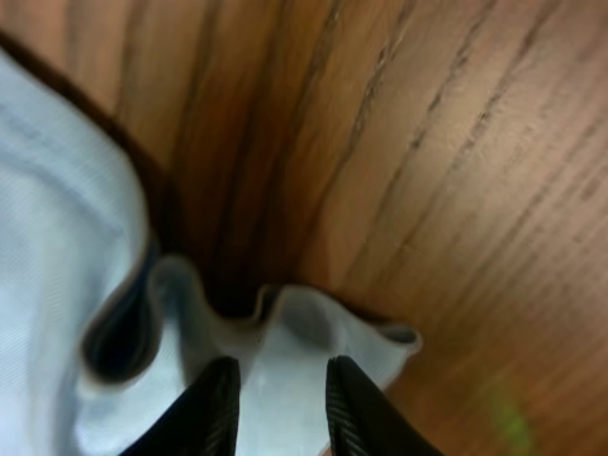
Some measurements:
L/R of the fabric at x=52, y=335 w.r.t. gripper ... Left.
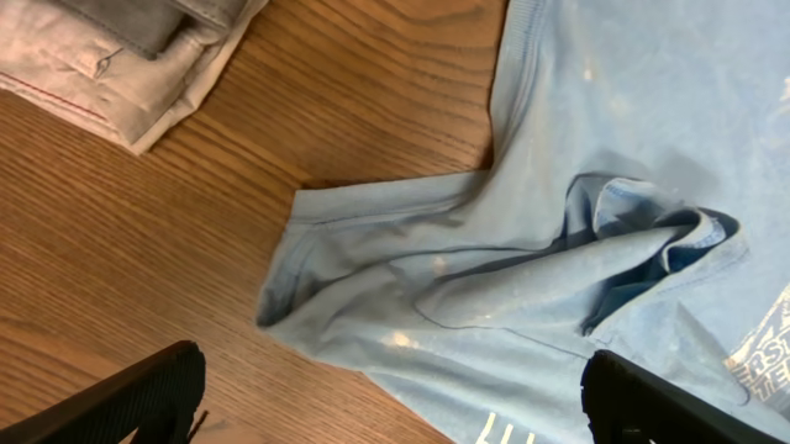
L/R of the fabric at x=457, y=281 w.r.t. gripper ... Right.
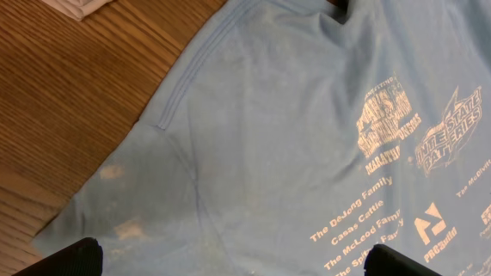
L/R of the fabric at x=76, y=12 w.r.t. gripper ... Left.
